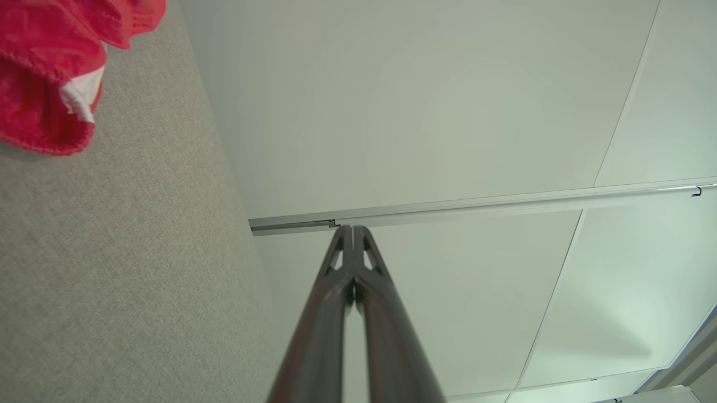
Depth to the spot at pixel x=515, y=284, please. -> about 97.2 centimeters
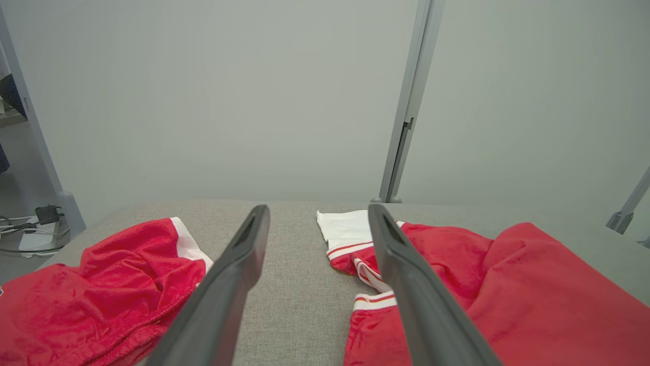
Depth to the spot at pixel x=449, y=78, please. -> about 69.4 centimeters
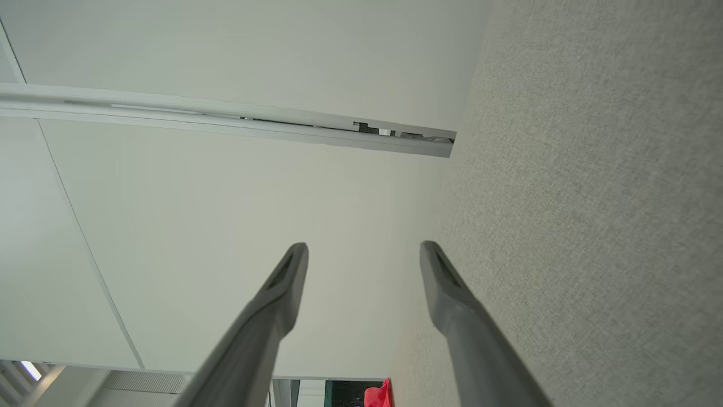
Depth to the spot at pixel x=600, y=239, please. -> about 15.2 centimeters
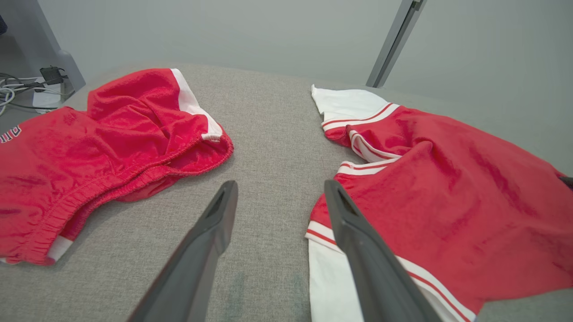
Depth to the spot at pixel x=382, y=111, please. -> about 34.9 centimeters
